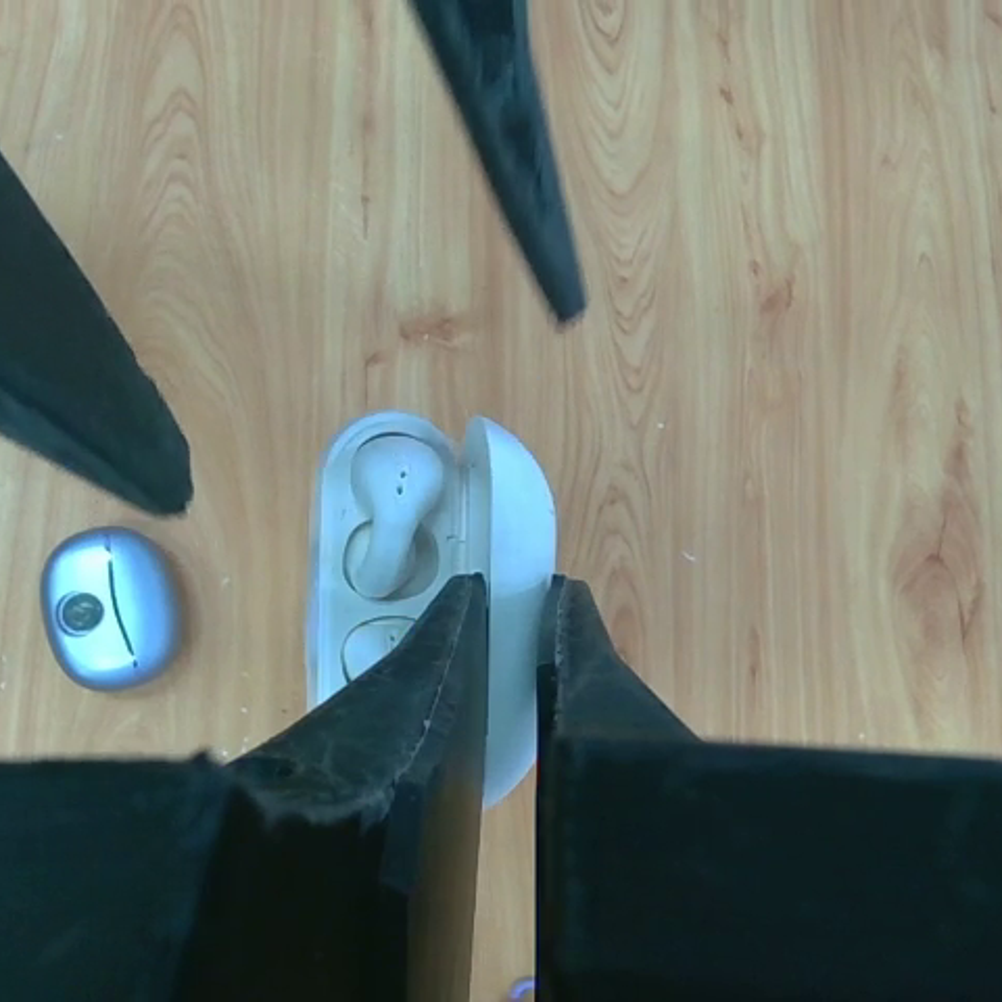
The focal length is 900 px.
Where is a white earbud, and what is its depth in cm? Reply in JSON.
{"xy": [397, 468], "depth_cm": 14.3}
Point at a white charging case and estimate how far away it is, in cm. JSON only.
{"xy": [491, 522], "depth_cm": 13.3}
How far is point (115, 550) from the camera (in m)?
0.34
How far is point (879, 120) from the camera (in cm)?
50.1
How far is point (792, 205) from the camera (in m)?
0.48
